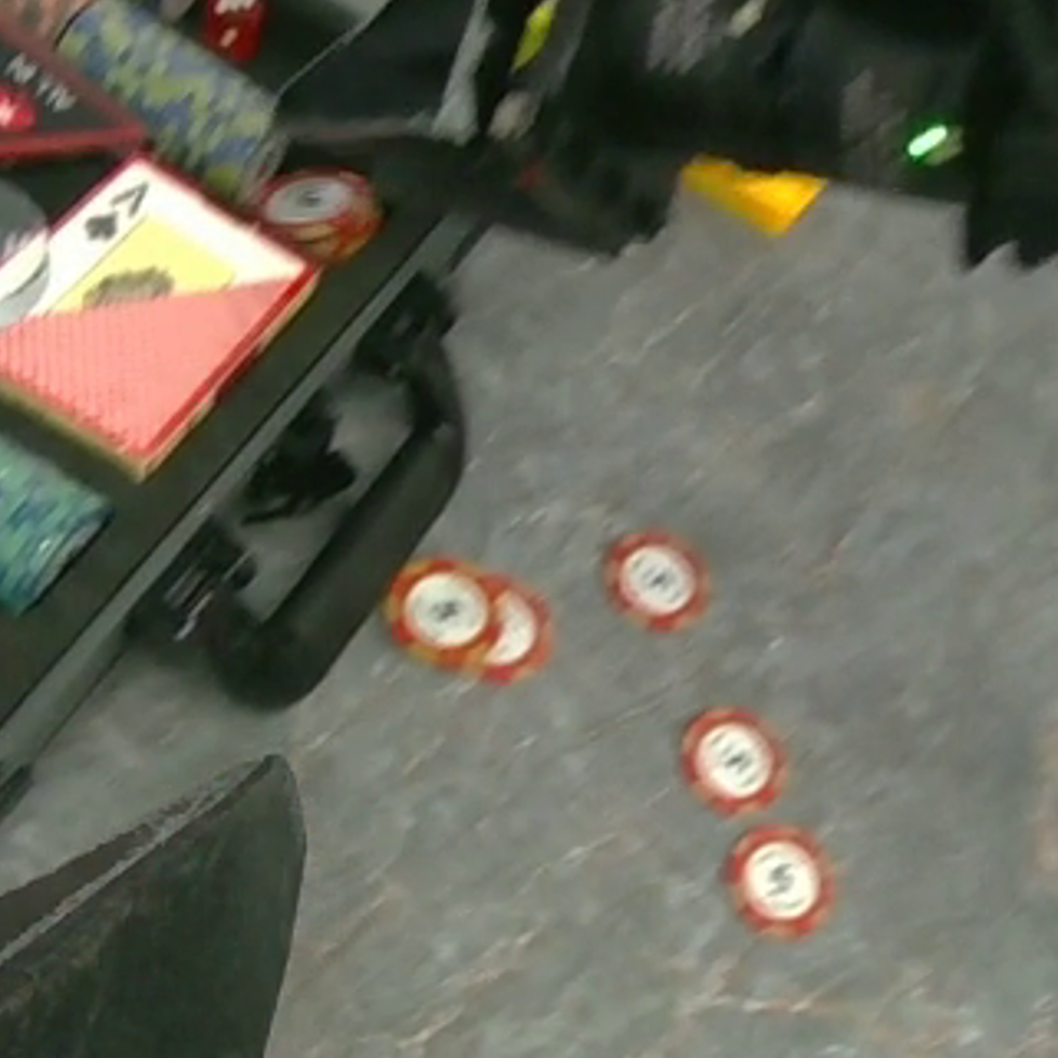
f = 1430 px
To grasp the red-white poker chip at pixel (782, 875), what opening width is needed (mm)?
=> 38 millimeters
